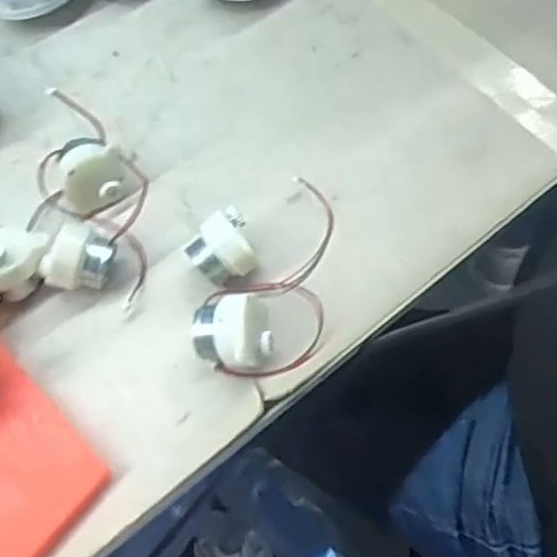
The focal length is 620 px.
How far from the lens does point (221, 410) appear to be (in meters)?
0.276

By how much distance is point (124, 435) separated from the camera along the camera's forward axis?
272mm

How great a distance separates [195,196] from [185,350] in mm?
83

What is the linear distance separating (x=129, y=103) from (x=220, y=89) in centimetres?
5.2

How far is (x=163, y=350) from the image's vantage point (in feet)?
0.938

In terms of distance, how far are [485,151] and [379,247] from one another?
85mm

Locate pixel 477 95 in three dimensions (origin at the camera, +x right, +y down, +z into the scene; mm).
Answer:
(113, -104, 347)

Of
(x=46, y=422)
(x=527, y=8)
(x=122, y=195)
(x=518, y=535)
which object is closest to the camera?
(x=46, y=422)

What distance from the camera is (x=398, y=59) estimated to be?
358mm

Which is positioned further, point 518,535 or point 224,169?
point 518,535

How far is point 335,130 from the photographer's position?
34.0 centimetres

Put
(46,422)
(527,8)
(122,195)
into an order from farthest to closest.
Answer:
1. (527,8)
2. (122,195)
3. (46,422)

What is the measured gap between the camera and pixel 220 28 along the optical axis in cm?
37.2

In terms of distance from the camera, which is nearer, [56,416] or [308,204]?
[56,416]

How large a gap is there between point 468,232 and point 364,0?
0.564 feet

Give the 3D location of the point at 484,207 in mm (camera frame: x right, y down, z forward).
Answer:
(107, -37, 321)

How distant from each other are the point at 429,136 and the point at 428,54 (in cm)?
5.7

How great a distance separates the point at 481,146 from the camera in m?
0.337

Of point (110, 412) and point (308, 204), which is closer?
point (110, 412)

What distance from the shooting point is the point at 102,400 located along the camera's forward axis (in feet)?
0.908

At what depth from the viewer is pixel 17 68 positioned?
35.4cm

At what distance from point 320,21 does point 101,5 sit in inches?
5.37

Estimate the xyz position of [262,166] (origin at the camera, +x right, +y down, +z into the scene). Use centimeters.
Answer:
(-0.8, -6.0, 32.8)
